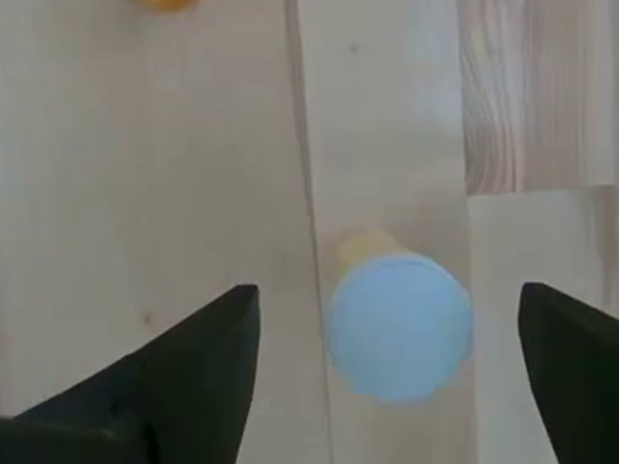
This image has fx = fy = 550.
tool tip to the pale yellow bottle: 0.014 m
